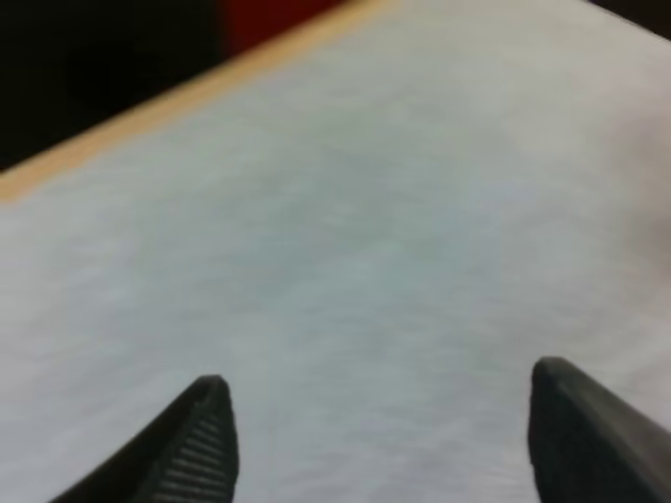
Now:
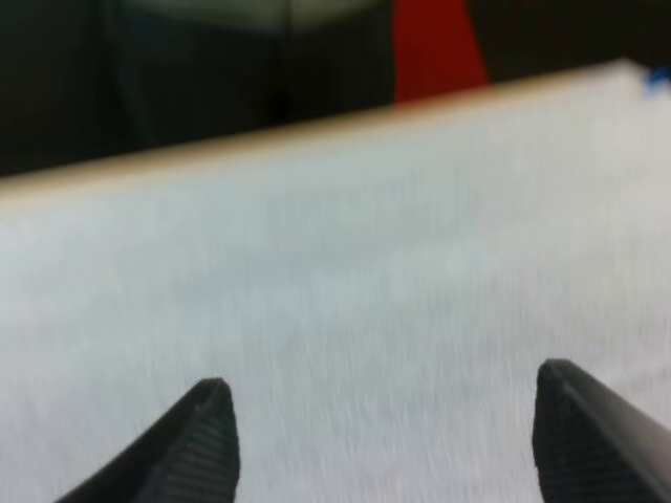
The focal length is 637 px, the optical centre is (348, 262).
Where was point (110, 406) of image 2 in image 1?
out of view
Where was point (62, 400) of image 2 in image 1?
out of view
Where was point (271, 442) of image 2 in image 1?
out of view
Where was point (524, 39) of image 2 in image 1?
out of view
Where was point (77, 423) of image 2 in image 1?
out of view
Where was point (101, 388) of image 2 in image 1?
out of view
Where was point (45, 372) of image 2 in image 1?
out of view
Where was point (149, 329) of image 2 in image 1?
out of view
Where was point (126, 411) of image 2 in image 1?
out of view
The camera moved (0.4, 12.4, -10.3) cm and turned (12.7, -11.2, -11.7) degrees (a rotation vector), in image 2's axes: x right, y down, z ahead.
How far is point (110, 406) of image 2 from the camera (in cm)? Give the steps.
Match in image 1: out of view, so can't triangulate
Depth by eye ≈ 37.0 cm
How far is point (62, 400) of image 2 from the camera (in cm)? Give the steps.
Match in image 1: out of view, so can't triangulate
Depth by eye ≈ 37.8 cm
